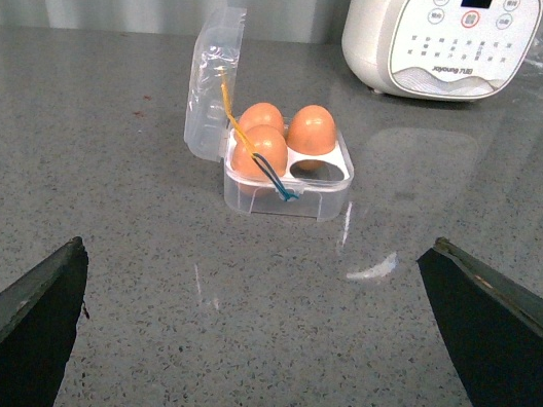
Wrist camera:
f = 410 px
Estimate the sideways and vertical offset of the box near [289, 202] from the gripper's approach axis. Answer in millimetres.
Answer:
right by 46 and down by 111
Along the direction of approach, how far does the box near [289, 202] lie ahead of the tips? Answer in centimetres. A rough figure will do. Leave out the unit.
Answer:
18
